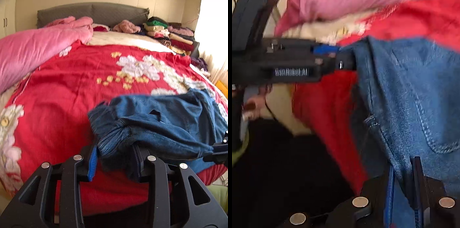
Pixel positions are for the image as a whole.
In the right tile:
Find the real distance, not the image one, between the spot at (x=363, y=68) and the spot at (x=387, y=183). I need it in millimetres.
I get 109mm.
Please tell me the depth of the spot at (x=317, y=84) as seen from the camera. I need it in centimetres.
The depth is 31.5cm.
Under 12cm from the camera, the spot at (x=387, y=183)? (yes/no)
yes
